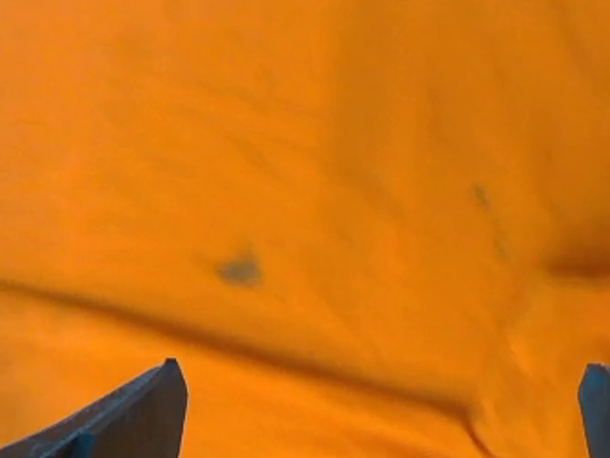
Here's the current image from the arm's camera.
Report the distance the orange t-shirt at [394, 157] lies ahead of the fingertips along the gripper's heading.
~129 mm.
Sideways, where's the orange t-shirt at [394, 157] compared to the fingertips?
Right 4 mm.
